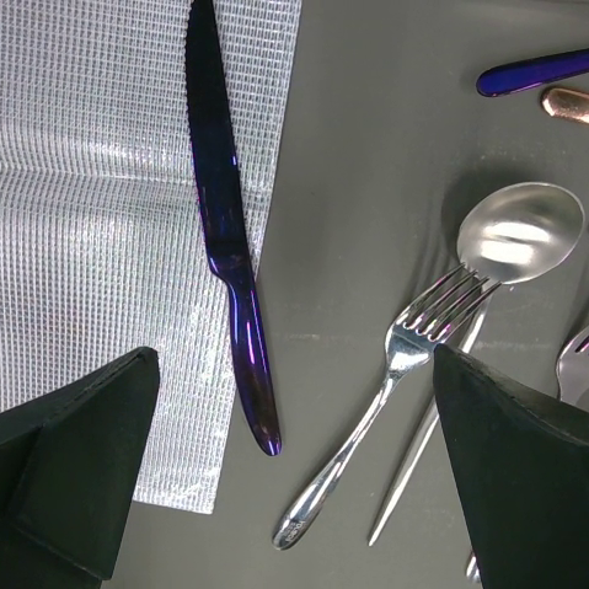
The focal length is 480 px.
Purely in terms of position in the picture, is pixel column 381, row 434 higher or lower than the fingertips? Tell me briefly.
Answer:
Pixel column 381, row 434 is lower in the picture.
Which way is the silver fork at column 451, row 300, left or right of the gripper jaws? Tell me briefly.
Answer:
Right, judging by the image.
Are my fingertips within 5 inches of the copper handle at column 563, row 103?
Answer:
no
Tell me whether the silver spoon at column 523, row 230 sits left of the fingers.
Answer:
no
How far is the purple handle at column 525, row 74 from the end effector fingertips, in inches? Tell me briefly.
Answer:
Estimated at 5.6 inches.
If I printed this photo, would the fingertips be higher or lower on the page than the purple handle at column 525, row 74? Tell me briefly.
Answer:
The fingertips are lower in the photo.
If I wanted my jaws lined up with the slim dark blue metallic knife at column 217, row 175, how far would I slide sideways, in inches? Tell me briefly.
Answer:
Maybe 1.3 inches to the left.
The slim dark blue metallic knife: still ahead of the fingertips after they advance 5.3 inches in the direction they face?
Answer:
no
